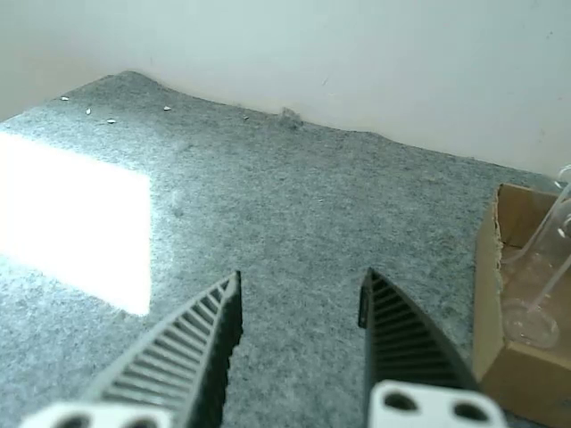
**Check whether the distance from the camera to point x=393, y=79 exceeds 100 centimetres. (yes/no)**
No.

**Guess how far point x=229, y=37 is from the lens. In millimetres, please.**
538

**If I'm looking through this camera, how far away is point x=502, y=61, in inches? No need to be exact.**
17

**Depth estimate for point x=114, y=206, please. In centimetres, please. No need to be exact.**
39

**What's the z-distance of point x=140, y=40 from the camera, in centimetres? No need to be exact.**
58

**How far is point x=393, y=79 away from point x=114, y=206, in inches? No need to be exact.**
14

